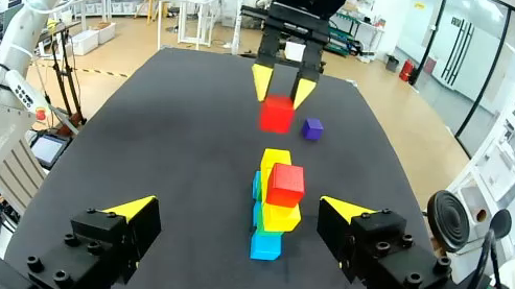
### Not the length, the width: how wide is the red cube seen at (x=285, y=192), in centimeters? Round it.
Around 3 cm across.

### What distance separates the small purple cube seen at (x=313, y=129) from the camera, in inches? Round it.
About 17 in from the camera.

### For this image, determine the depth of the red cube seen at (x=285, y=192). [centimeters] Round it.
I'd estimate 19 cm.

